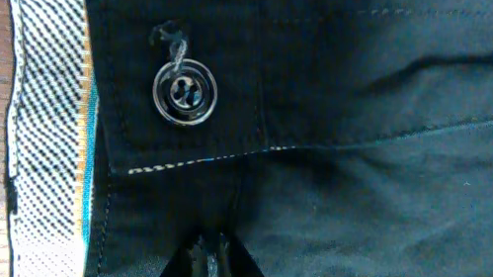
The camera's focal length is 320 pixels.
Input: How about the metal button seen at (184, 87), does it exceed 4 centimeters across? Write 1 for yes and 0 for no.
Output: 0
Input: Depth to the black cloth seen at (360, 48), please. Give it in cm.
Output: About 10 centimeters
